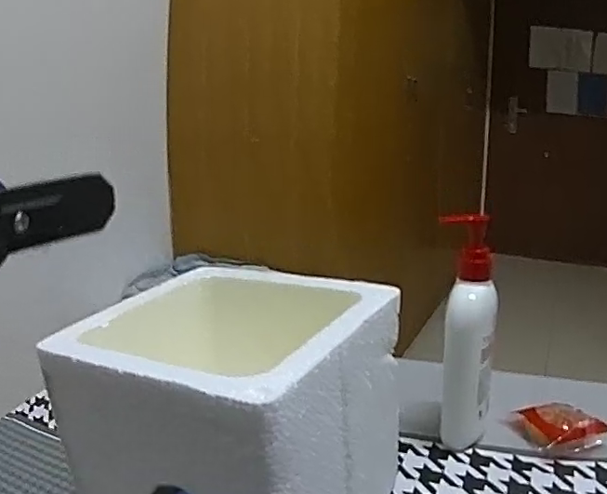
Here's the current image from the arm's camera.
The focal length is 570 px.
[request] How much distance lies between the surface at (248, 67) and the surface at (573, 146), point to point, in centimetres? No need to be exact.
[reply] I'd say 273 cm.
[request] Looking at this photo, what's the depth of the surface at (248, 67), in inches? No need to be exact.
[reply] 63 in, roughly.
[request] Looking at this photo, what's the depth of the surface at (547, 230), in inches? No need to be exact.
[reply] Close to 146 in.
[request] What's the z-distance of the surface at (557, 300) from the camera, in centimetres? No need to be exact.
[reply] About 298 cm.
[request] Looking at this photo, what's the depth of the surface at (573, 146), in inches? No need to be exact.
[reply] The depth is 138 in.
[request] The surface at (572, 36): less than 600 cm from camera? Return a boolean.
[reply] True
